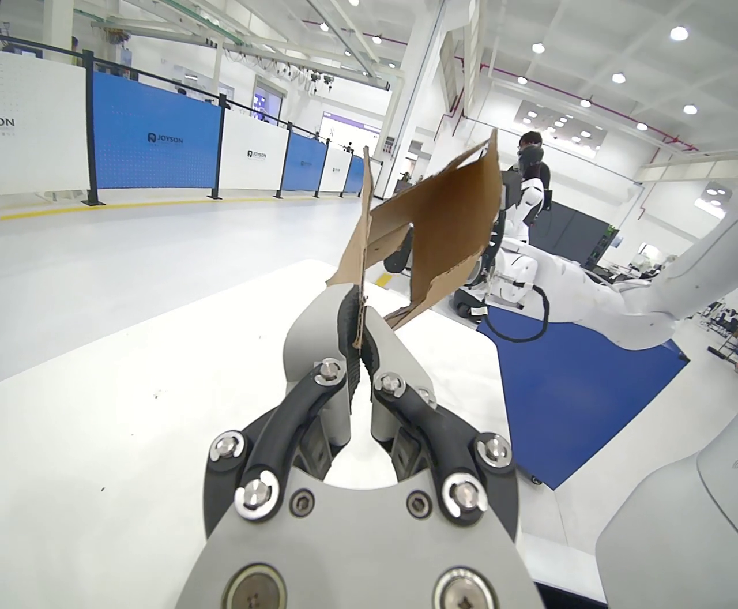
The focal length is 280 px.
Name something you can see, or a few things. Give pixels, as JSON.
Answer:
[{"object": "cardboard sheet", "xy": [439, 225]}]

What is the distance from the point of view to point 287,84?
588.0cm

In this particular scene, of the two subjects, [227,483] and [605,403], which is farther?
[605,403]

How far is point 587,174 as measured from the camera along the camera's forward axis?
6040 mm

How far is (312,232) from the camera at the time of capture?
357.7cm

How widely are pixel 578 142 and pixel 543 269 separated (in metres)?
8.32

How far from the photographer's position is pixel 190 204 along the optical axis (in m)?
3.05

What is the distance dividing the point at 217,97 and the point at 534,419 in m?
4.12

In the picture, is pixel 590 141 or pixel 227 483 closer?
pixel 227 483

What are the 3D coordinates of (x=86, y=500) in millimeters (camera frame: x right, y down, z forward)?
(-235, 162, 214)

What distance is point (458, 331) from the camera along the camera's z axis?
2.381 ft

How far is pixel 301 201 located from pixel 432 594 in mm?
5351

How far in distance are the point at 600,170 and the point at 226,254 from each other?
801.6cm

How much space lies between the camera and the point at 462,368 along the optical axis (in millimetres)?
588

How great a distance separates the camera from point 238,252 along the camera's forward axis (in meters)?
2.37

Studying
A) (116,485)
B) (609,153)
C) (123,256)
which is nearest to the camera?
(116,485)

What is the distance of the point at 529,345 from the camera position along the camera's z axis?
1.08m

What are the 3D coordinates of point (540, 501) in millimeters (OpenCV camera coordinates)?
(830, 866, 1200)
